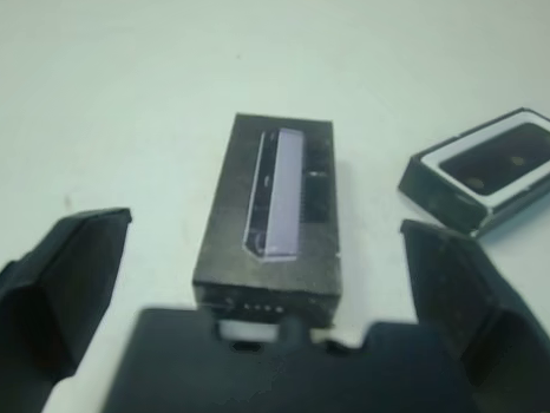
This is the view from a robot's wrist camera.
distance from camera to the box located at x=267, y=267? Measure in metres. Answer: around 0.123 m
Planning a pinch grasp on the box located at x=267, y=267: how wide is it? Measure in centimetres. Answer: around 5.0 cm
